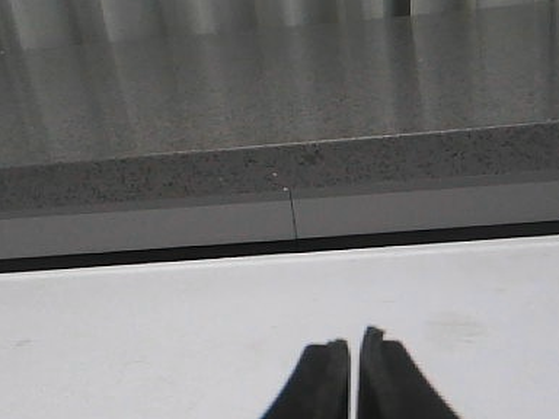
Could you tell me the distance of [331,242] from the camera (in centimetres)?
60.1

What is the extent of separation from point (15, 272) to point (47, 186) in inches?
3.51

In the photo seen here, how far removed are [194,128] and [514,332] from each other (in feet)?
1.086

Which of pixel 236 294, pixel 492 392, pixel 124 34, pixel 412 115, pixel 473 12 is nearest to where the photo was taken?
pixel 492 392

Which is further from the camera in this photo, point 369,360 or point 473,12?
point 473,12

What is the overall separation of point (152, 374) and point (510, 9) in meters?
0.810

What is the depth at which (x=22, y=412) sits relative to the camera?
0.448 meters

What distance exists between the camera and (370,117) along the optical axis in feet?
1.965

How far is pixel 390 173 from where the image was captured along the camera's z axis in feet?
1.833

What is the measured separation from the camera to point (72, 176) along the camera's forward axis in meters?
0.597

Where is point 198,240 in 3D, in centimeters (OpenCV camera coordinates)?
(-6.8, 2.7, 61.8)

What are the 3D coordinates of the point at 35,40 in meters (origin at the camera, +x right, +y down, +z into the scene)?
(-0.382, -0.267, 1.184)

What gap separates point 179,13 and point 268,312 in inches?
30.25

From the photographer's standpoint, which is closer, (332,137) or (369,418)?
(369,418)

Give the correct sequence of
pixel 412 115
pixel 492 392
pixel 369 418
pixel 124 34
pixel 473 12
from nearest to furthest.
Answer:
pixel 369 418 → pixel 492 392 → pixel 412 115 → pixel 473 12 → pixel 124 34

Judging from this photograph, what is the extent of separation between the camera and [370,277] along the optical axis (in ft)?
1.768

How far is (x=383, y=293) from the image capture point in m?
0.514

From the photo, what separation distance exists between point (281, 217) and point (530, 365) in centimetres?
25.2

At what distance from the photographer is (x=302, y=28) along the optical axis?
110.8 centimetres

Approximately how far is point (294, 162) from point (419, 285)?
140 millimetres

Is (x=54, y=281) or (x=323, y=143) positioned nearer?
(x=323, y=143)

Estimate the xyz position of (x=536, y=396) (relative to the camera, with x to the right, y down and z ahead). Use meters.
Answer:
(0.143, 0.104, 0.385)

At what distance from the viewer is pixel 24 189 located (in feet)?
1.991
